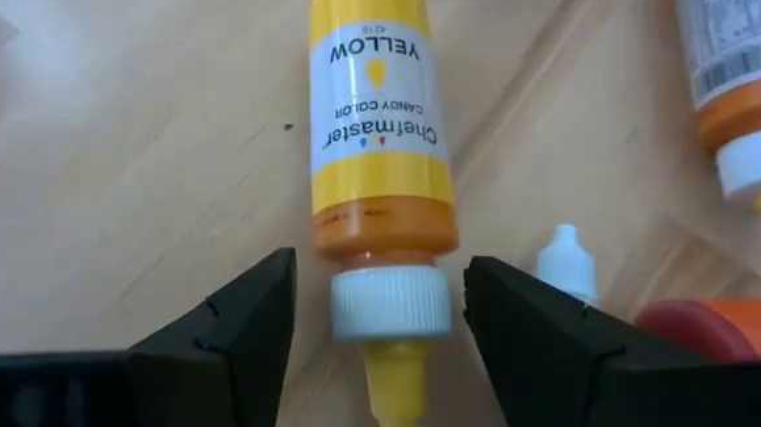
L/R offset from the fingertips to the yellow bottle at (379,125) (millimetres): 3 to the left
Wrist image vertical direction from the gripper's centerline for the yellow bottle at (379,125): up
range to the yellow bottle at (379,125) (millimetres): 98
